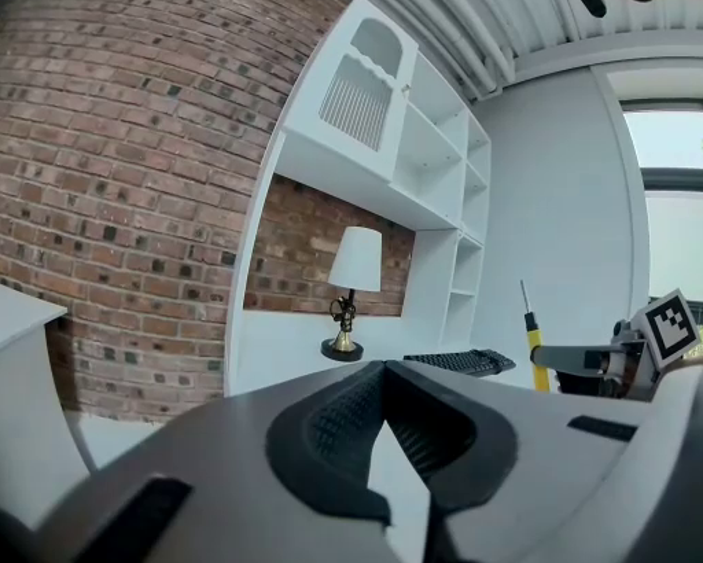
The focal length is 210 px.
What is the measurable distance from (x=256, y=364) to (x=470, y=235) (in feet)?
3.007

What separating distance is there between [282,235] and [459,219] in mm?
682

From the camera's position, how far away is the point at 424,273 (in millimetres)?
864

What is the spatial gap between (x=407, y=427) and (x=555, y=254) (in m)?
1.260

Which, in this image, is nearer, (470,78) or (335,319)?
(335,319)

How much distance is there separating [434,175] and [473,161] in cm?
37.2

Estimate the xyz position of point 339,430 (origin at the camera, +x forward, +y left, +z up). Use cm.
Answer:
(7.5, 0.6, -6.0)

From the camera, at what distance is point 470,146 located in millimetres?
938

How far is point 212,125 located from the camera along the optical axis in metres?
0.501

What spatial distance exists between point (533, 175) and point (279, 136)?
138.1 centimetres

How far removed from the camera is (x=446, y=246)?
0.786 m

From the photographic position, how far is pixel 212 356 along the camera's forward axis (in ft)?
2.040

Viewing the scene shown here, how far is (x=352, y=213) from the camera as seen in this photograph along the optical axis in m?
0.824

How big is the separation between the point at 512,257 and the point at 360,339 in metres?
0.963

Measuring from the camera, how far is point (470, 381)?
0.079 m

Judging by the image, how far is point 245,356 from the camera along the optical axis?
19.23 inches

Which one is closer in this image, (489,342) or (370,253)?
(370,253)

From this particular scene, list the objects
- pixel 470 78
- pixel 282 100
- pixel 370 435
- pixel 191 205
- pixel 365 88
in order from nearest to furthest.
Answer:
pixel 370 435
pixel 365 88
pixel 191 205
pixel 282 100
pixel 470 78

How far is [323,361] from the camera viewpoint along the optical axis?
55.8cm

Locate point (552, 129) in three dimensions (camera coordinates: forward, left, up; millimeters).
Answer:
(741, -1245, 947)

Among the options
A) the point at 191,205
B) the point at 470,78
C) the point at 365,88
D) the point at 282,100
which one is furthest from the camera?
the point at 470,78

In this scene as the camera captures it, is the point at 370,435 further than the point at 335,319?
No

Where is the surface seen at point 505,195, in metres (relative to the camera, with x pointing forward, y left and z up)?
(1.011, -0.951, 0.526)
